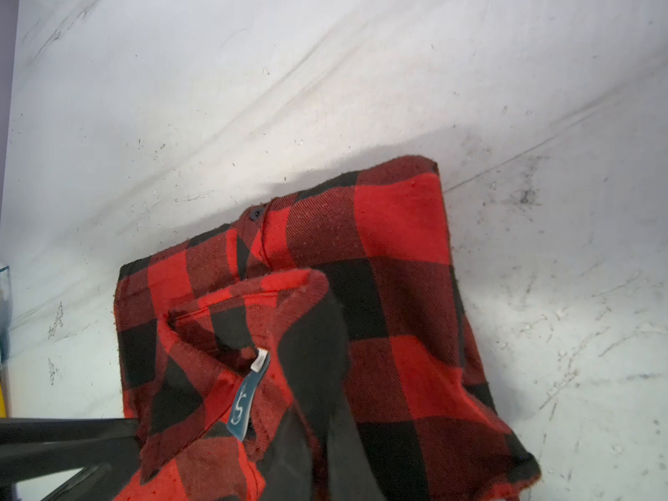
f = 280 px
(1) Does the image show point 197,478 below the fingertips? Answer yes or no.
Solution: yes
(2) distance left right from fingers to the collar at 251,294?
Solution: left 1.4 inches
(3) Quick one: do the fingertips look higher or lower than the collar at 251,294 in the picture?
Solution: lower
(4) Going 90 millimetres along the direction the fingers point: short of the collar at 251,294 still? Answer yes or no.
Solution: no
